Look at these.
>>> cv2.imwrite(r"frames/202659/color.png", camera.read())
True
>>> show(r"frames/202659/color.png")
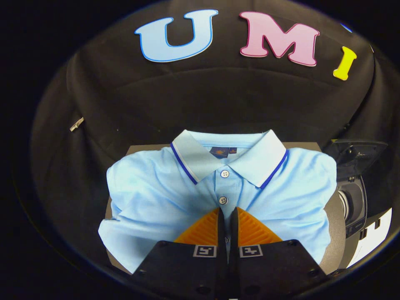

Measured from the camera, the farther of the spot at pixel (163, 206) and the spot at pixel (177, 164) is the spot at pixel (177, 164).
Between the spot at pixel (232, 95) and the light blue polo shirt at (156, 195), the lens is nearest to the light blue polo shirt at (156, 195).
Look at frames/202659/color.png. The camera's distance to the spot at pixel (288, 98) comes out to 530 millimeters.
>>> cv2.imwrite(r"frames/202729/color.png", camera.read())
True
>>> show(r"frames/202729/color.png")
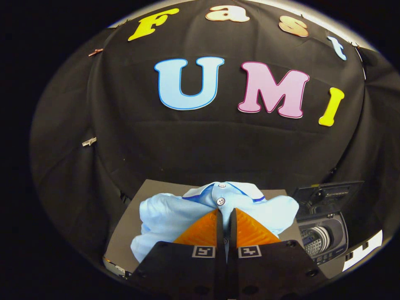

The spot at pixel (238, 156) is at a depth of 752 millimeters.
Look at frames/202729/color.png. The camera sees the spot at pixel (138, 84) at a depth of 580 millimeters.
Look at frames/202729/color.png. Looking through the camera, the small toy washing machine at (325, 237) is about 289 millimeters away.
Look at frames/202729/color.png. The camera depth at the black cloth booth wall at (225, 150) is 740 millimeters.
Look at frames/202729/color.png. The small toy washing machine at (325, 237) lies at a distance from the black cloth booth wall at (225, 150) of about 786 millimeters.
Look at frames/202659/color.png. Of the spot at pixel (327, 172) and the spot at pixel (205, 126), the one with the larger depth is the spot at pixel (205, 126).
